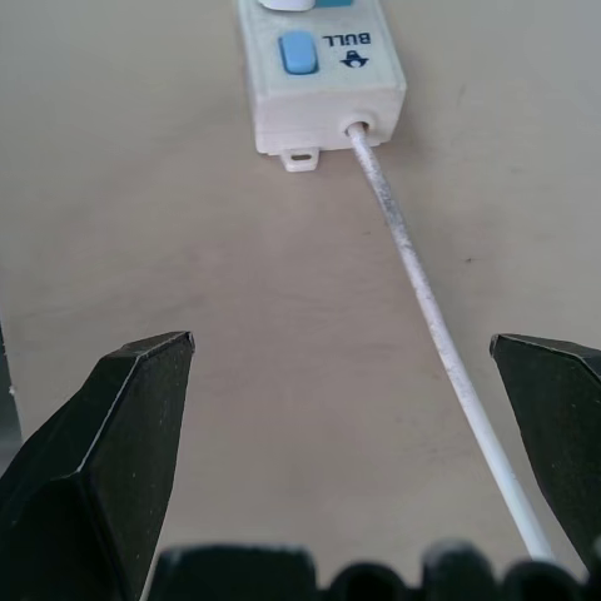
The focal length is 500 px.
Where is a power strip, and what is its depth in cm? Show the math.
Position in the image: (323, 63)
Edge pixels: (248, 88), (401, 69)
Size in pixels = sqrt((401 - 248)^2 + (88 - 69)^2) = 154 px
True size ≈ 5.7 cm
Distance = focal length * true size / size in pixels = 500 * 5.7 / 154 = 18.5 cm
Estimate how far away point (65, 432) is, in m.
0.063
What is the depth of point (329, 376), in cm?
18.4
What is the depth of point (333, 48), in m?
0.182
